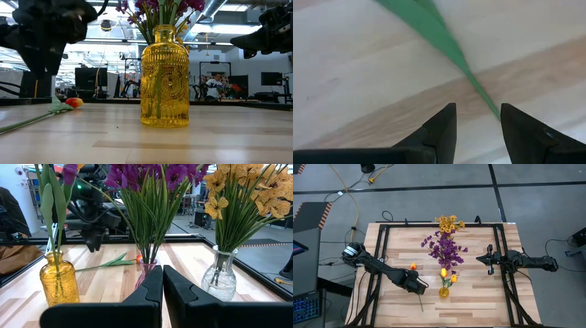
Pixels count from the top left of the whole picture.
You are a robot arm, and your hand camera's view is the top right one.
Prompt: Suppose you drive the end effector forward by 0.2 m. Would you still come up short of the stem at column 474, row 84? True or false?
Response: False

